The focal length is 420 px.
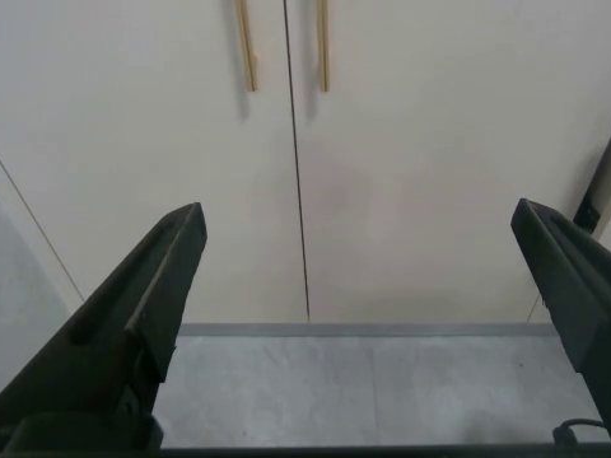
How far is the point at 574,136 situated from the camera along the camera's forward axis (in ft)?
1.653

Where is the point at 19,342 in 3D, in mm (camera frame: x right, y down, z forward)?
(-430, 172, 644)

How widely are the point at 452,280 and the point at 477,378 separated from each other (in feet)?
0.756

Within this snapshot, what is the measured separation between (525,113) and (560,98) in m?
0.042

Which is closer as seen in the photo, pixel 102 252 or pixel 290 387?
pixel 102 252

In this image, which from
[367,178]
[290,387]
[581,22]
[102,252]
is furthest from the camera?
[290,387]

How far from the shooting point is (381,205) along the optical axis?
22.83 inches

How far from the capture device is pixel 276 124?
509 mm

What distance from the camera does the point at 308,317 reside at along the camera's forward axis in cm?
74.3

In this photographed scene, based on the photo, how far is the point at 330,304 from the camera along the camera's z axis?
718mm

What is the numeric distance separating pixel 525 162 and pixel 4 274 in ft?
2.424

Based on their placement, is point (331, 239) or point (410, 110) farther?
point (331, 239)

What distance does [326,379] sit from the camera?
78.0 cm

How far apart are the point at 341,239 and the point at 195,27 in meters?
0.336

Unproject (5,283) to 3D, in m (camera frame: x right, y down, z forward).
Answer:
(-0.431, 0.078, 0.618)

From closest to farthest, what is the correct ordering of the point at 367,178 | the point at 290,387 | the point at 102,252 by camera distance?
the point at 367,178 → the point at 102,252 → the point at 290,387

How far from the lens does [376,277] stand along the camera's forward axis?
67.3 centimetres

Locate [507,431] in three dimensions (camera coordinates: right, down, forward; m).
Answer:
(0.343, 0.347, 0.682)

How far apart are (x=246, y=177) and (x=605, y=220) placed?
49.4 cm

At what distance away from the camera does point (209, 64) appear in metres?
0.467

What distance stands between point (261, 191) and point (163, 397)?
0.451 metres

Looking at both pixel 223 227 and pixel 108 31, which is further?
pixel 223 227

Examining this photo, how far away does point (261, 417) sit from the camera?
2.400 feet
